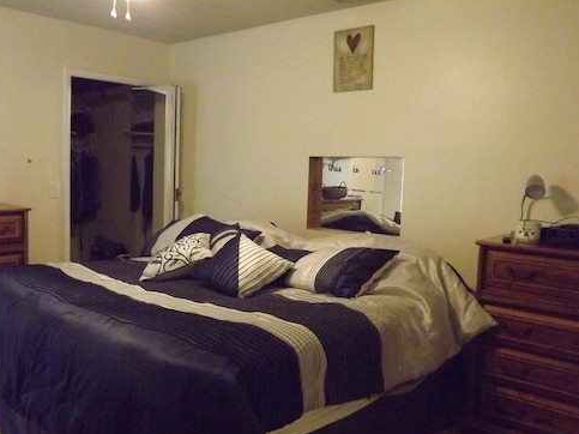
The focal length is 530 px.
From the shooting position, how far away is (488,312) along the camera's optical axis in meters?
2.61

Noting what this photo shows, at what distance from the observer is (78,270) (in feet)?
9.36

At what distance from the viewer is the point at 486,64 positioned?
2918 millimetres

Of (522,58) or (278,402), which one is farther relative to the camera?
(522,58)

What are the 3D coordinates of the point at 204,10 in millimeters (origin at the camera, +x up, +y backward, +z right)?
(1363, -3481, -563)

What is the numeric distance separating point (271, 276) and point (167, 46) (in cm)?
274

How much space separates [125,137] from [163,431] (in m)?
4.51

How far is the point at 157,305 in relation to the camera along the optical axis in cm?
225

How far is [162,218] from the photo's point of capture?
180 inches

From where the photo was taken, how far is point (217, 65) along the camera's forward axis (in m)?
4.25

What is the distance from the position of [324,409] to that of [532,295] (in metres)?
1.18

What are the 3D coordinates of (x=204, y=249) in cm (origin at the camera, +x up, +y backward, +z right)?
(-19, -297, -48)

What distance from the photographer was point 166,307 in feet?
7.28

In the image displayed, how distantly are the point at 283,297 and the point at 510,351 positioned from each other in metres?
1.11

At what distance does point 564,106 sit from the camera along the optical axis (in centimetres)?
269

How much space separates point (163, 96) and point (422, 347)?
3179mm

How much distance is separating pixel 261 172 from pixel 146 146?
6.55 ft

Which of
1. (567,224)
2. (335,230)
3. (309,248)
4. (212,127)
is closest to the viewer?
(567,224)

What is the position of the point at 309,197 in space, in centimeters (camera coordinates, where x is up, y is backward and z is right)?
(14, -374, 14)

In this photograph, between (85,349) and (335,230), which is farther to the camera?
(335,230)

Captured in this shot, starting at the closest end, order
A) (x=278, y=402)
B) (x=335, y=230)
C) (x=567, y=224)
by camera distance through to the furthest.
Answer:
(x=278, y=402) < (x=567, y=224) < (x=335, y=230)

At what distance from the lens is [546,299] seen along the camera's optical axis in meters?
2.45

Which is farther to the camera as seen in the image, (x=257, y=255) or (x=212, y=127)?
(x=212, y=127)
